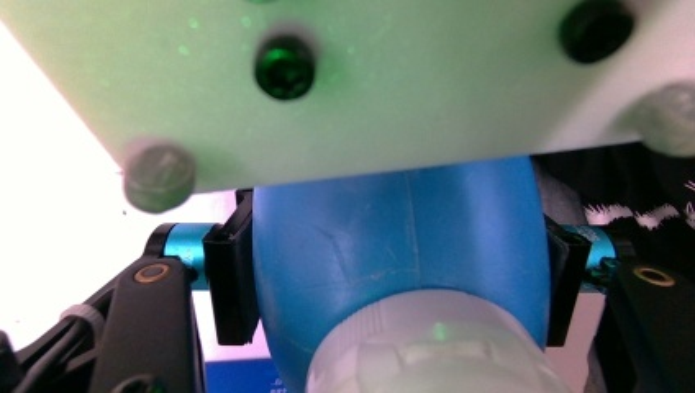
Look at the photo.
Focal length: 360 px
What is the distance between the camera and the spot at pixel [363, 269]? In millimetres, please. 64 millimetres
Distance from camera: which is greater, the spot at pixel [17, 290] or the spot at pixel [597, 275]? the spot at pixel [17, 290]
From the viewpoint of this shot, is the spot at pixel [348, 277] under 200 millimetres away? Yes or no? yes
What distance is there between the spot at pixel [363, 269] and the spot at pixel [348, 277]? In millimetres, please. 3 millimetres
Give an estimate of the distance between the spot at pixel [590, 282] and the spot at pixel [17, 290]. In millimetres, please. 400 millimetres
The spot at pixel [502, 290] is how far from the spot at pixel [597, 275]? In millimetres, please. 33 millimetres
